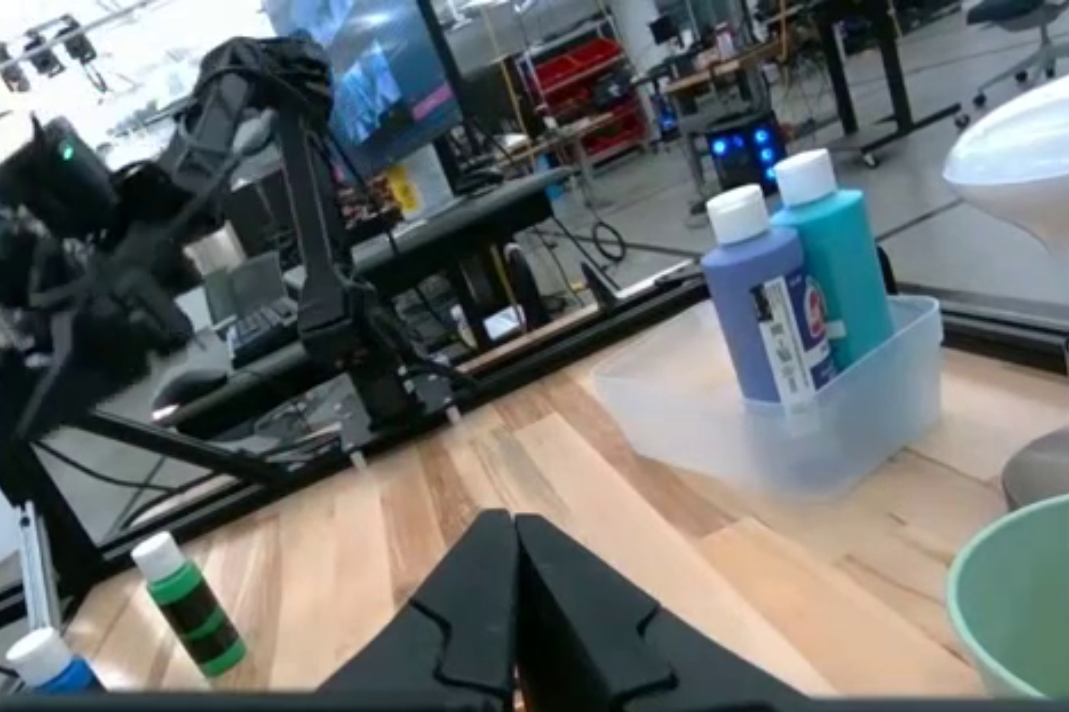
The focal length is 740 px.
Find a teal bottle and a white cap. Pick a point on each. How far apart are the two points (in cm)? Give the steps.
Teal bottle: at (822, 214), depth ≈ 38.1 cm
White cap: at (735, 209), depth ≈ 37.1 cm
Difference across the image ≈ 5.0 cm
Depth difference = 38.1 - 37.1 = 1.0 cm
Straight-line distance = √(difference across the image² + depth difference²) = √(5.0² + 1.0²) = 5.1 cm
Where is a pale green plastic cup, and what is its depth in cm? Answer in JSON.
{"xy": [1063, 580], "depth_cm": 18.3}
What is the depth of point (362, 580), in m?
0.536
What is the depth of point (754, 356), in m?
0.388
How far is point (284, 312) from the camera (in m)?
1.303
